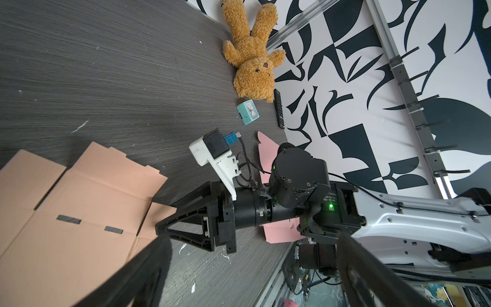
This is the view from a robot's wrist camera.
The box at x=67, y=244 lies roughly 22.0 cm from the fingertips.
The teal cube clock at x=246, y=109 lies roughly 44.2 cm from the fingertips.
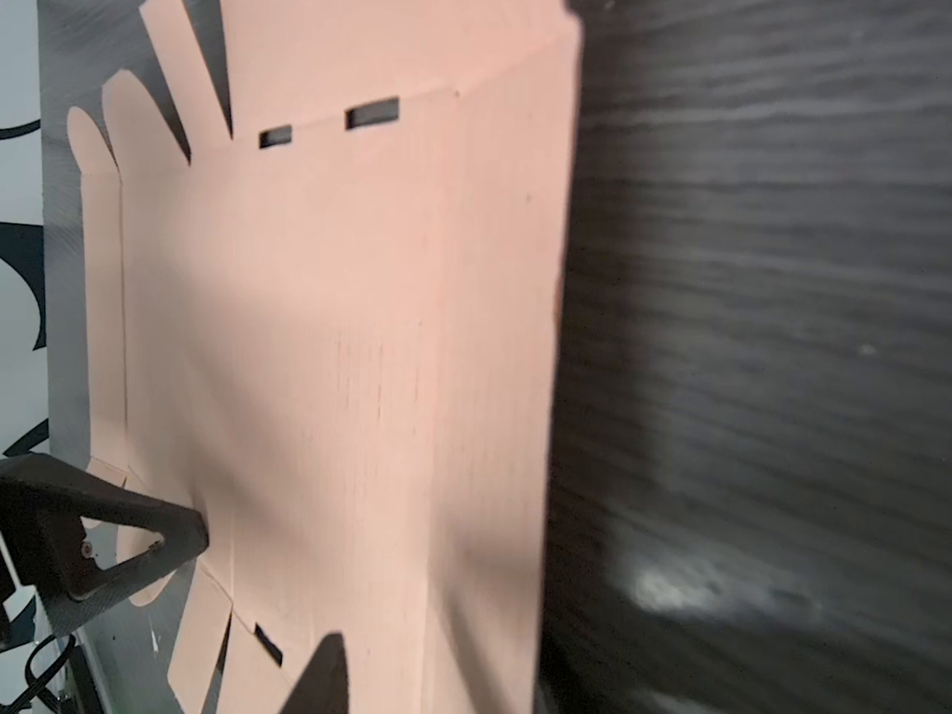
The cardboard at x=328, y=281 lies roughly 7.3 cm from the fingertips.
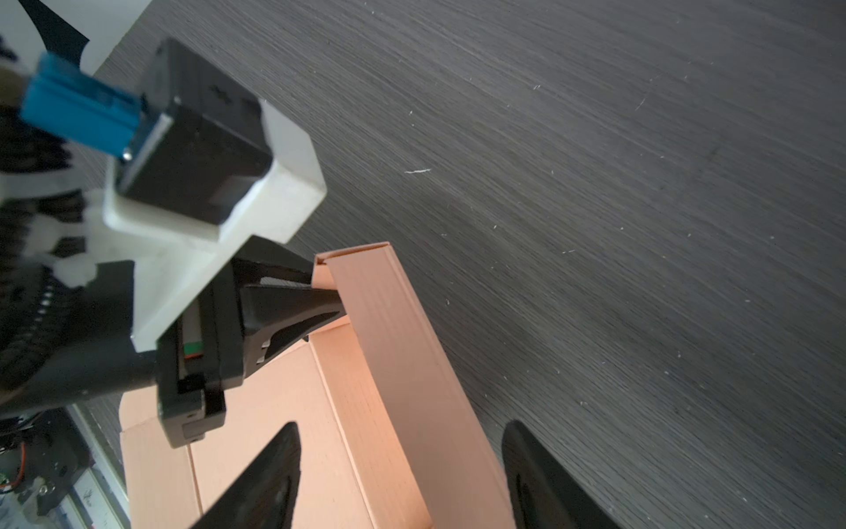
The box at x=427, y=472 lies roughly 4.3 cm from the fingertips.
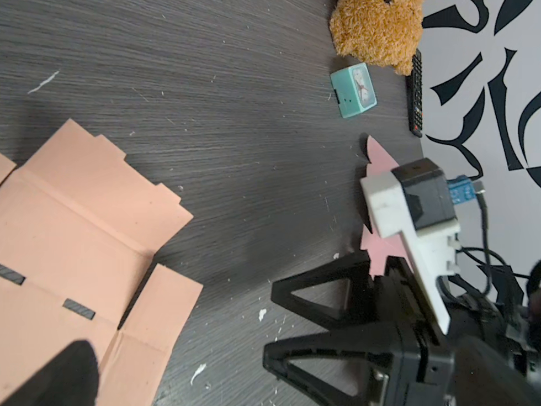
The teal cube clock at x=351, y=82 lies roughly 43.0 cm from the fingertips.
